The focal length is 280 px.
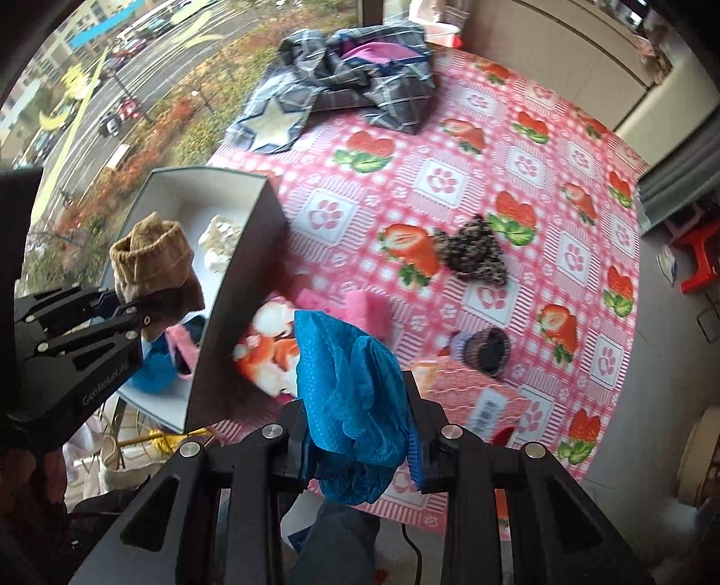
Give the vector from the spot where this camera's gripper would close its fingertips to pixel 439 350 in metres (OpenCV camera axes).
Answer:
(0.083, 0.015, 0.171)

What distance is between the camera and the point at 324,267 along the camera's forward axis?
334 mm

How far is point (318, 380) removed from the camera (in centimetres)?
8.4

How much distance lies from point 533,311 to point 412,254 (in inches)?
6.96

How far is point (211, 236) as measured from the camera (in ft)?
0.96

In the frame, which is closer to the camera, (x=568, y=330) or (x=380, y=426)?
(x=380, y=426)

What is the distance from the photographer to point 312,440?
0.08 meters

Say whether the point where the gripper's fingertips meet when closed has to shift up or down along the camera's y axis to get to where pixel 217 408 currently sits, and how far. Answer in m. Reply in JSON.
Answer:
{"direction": "down", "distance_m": 0.079}

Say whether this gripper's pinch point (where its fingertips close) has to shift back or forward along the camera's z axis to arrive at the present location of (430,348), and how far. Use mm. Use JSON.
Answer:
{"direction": "forward", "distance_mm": 172}

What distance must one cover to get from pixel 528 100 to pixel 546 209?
0.952ft

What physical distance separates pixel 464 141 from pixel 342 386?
0.44 m

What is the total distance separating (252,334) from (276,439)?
199 millimetres

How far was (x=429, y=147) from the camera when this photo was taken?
1.193 feet

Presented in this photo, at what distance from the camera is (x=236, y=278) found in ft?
0.82

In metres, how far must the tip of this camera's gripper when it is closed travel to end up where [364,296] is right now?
0.15

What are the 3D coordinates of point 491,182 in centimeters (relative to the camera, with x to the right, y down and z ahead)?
(18.7, -18.0, 34.9)

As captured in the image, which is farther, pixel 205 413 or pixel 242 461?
pixel 205 413

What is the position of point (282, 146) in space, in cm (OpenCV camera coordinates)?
(-12.6, -24.5, 36.2)

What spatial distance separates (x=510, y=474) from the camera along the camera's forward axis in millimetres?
57

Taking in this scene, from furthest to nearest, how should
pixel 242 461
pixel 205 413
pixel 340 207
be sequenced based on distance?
pixel 340 207
pixel 205 413
pixel 242 461

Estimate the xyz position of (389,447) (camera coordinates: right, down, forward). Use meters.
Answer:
(0.008, 0.046, 0.080)

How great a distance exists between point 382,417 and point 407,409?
0.033 ft

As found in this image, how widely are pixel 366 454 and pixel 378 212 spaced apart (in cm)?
31.2

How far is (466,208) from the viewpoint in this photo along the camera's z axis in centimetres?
33.9

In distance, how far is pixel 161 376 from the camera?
9.97 inches

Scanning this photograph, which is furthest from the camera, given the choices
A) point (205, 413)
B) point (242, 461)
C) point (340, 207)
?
point (340, 207)

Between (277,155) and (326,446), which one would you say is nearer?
(326,446)
